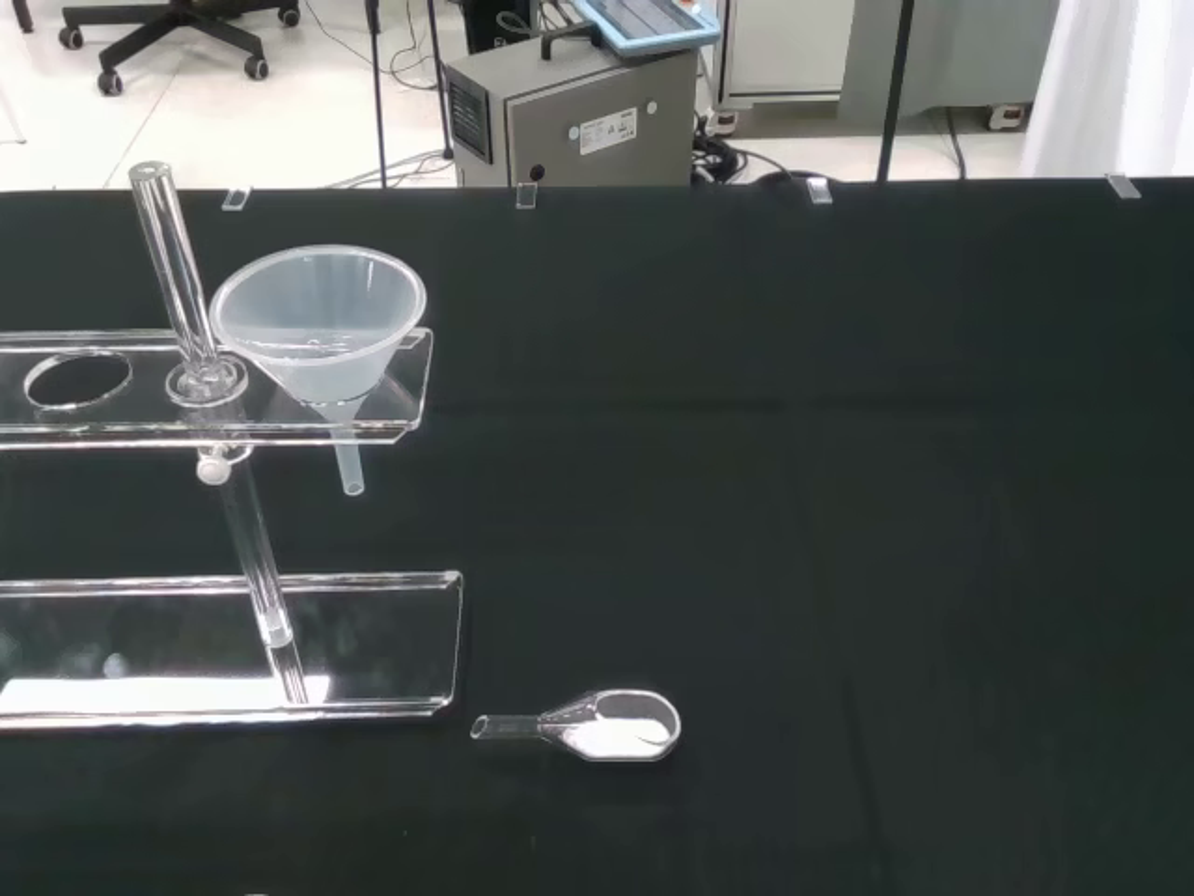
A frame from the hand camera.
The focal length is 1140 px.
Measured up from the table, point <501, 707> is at 0 cm.
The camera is 49 cm above the table.
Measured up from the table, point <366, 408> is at 19 cm.
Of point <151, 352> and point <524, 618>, point <151, 352> is higher.
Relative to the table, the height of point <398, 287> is 22 cm.
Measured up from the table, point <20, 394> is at 19 cm.
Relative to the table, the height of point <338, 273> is 22 cm.
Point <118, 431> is 18 cm above the table.
